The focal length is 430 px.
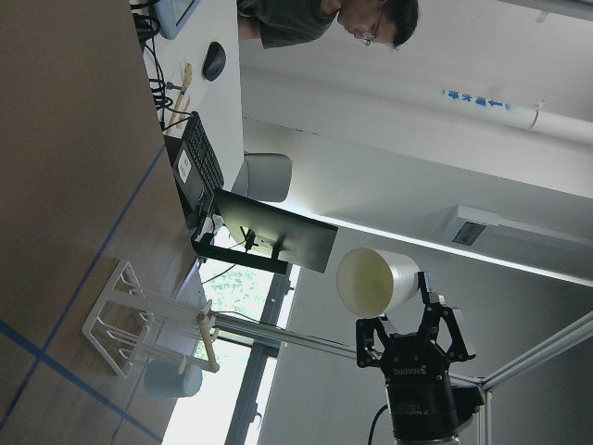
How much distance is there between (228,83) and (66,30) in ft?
3.119

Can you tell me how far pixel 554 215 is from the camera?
2452mm

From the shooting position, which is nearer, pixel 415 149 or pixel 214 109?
pixel 214 109

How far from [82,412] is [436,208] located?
2324 mm

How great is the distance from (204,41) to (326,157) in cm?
146.7

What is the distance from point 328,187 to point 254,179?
1.681 ft

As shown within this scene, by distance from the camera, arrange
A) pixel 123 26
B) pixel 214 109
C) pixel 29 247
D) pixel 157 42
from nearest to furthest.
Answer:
1. pixel 29 247
2. pixel 123 26
3. pixel 157 42
4. pixel 214 109

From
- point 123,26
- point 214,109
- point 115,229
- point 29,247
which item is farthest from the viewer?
point 214,109

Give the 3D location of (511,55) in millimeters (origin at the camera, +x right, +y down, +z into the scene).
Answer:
(1235, -976, 2469)

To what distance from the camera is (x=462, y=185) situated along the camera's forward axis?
243.6cm

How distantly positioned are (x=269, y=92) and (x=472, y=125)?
1.181m

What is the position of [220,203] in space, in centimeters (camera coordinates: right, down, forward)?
(-19.7, -5.5, 110.6)

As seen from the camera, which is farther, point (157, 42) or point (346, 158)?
point (346, 158)

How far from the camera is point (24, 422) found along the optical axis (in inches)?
22.03

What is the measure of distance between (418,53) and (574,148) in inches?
41.19

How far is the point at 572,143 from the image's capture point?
7.987ft

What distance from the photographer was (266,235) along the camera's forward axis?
1.220m

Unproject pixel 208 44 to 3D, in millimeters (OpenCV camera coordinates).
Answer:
(-235, -482, 1148)

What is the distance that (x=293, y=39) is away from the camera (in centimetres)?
169.8

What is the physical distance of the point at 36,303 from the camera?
531 mm

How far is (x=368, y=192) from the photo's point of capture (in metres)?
2.684

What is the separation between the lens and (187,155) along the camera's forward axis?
101.4 centimetres

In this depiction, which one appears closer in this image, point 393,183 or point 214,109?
point 214,109
